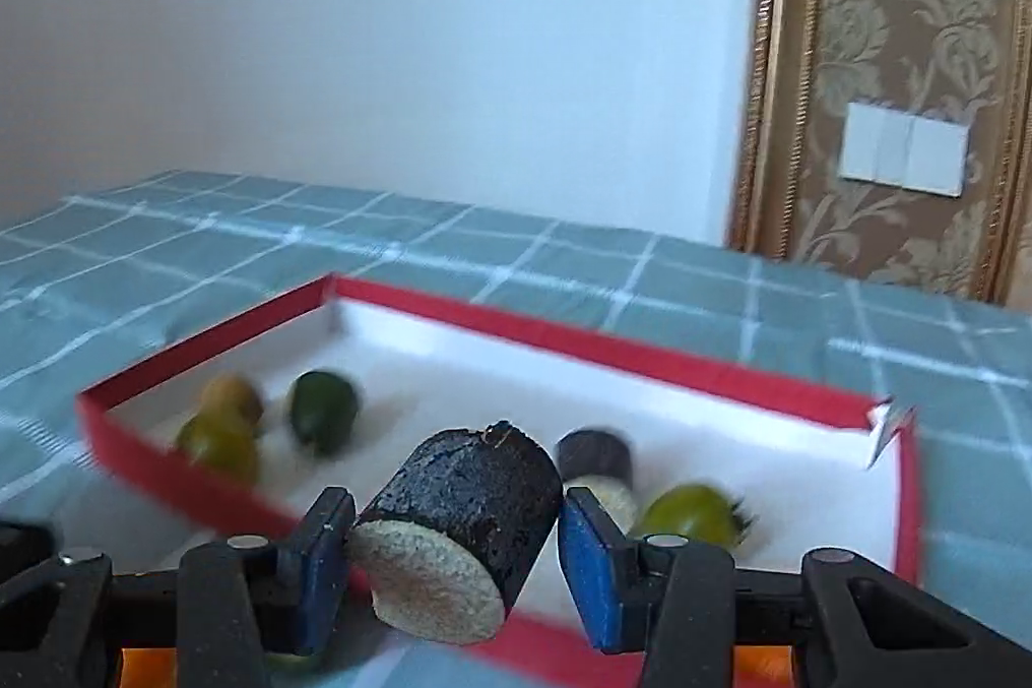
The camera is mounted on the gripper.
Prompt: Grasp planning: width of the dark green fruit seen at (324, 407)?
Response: I'd estimate 2.9 cm.

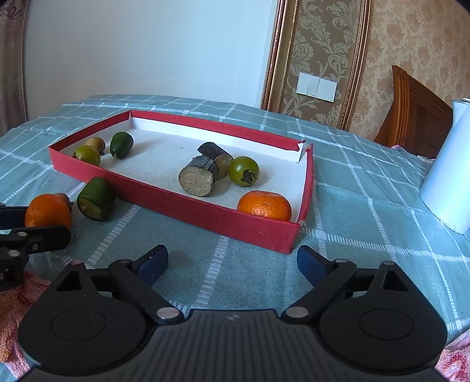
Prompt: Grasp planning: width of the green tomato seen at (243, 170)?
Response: I'd estimate 3.3 cm.

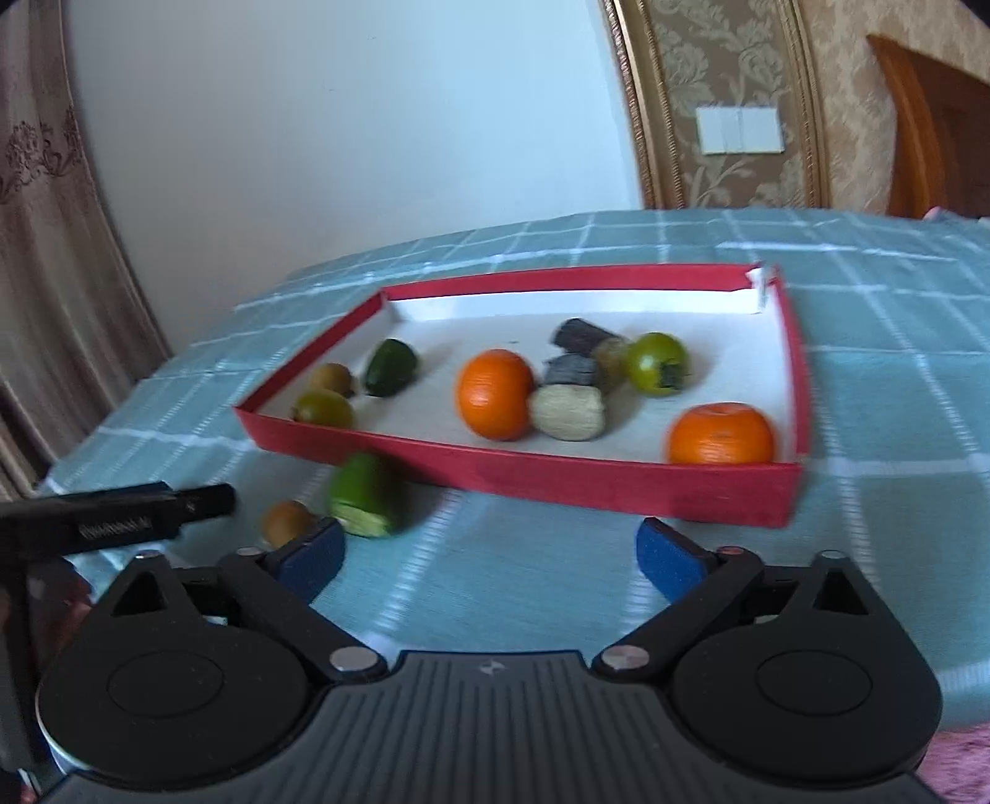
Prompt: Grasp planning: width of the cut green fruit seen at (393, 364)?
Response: I'd estimate 3.0 cm.

